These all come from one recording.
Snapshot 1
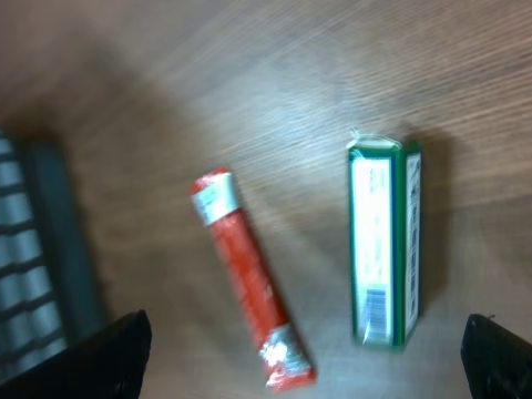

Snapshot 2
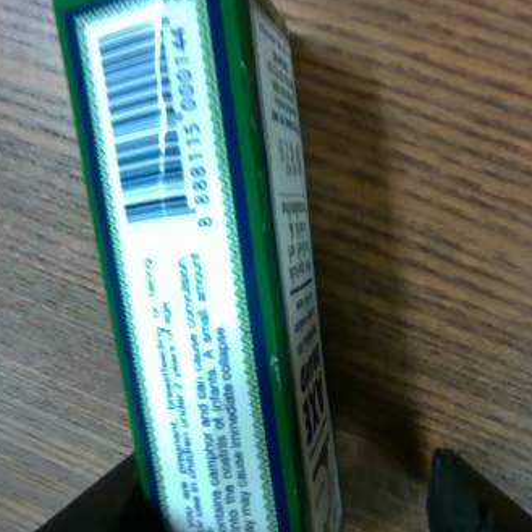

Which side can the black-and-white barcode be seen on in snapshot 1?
right
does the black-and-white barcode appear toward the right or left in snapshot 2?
left
